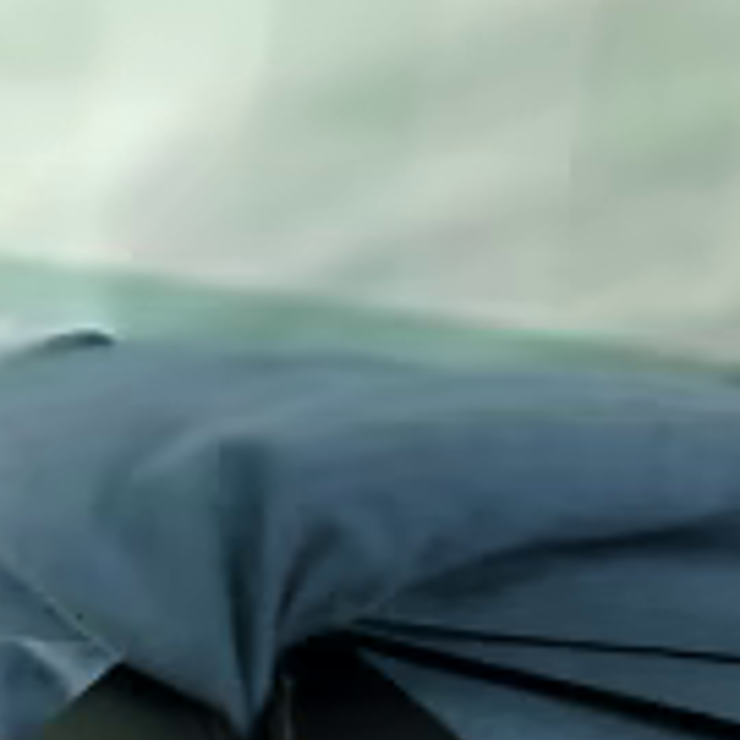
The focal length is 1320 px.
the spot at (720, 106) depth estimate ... 342 millimetres
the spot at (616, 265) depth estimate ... 342 millimetres
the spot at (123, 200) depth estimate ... 326 millimetres
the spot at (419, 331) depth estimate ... 337 millimetres
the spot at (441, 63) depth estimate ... 334 millimetres
